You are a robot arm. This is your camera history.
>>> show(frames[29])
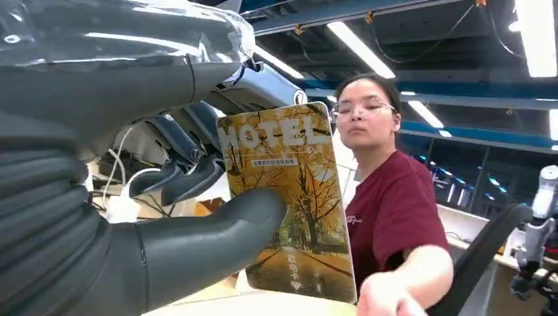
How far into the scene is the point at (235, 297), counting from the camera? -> 37.4 centimeters
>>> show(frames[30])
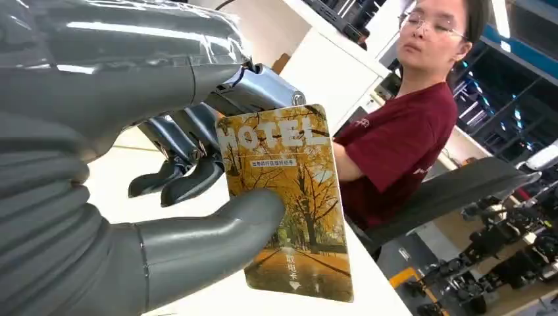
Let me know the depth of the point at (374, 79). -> 48.5 centimeters
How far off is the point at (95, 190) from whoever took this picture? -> 25.5 centimeters
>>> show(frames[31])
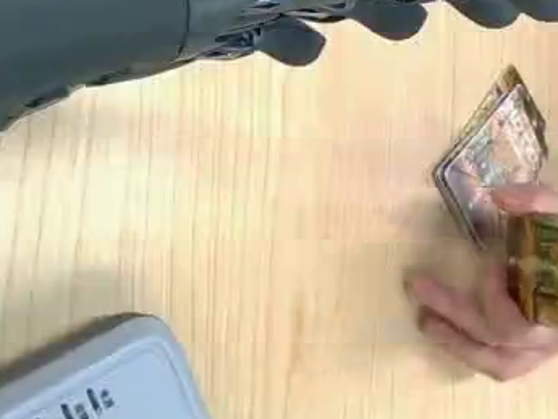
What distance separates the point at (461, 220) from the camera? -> 33.9 centimeters
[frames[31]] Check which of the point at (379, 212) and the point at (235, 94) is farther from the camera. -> The point at (379, 212)
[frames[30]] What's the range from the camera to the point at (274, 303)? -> 28.6 centimeters
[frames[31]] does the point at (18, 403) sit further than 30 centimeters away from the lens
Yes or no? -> No
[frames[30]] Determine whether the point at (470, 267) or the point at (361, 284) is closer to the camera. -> The point at (361, 284)
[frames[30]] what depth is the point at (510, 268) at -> 136.8 centimeters
